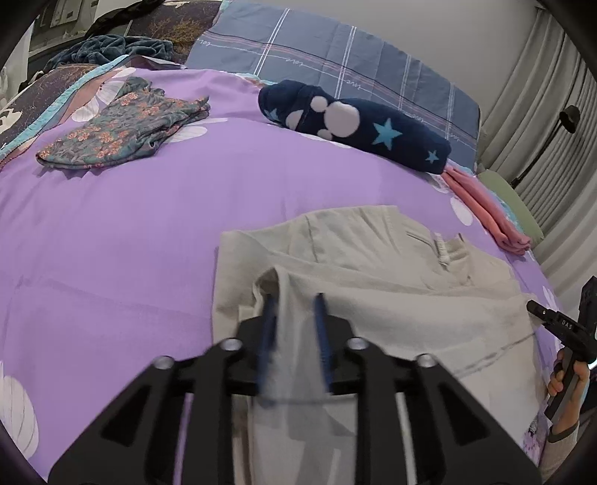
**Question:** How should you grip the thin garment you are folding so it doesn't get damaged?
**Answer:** Pinch the edge gently, without tugging.

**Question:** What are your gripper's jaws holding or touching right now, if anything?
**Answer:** The jaws are open around a raised fold of the pale garment, but it isn't clear whether they are touching it.

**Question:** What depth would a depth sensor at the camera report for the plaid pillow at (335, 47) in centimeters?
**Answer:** ~68.2 centimeters

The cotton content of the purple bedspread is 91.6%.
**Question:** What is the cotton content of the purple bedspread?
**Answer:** The purple bedspread's cotton content is 91.6%.

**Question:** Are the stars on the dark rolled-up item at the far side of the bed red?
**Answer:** No, the stars on it are light blue.

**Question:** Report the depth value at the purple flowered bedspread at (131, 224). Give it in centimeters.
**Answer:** ~14.0 centimeters

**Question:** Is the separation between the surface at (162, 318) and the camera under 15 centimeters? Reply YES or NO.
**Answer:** YES

